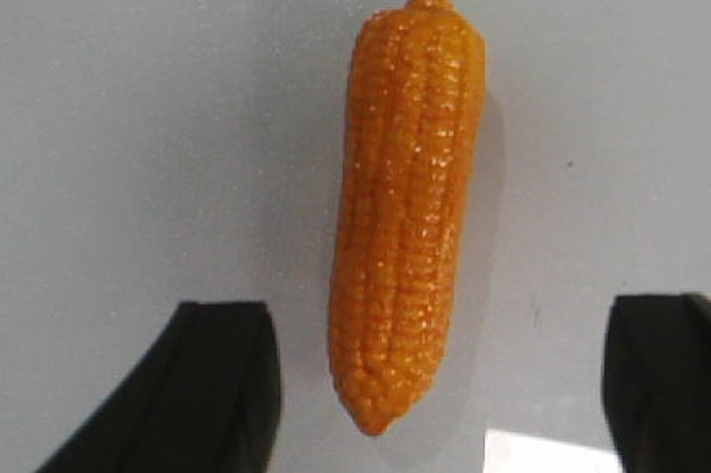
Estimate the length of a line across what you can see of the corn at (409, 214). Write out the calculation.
Physical size ≈ 3.8 cm
Endpoints: (339, 209), (460, 219)
Apparent size = √((460 − 339)² + (219 − 209)²) = 121 px
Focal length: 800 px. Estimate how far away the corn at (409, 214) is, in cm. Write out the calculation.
Distance = focal length × physical size ÷ apparent size = 800 × 3.8 ÷ 121 = 25.1 cm
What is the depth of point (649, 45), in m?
0.291
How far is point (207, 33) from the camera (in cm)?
29.4
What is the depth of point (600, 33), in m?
0.292
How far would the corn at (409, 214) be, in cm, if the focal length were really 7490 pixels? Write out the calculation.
Distance = focal length × physical size ÷ apparent size = 7490 × 3.8 ÷ 121 = 235.2 cm
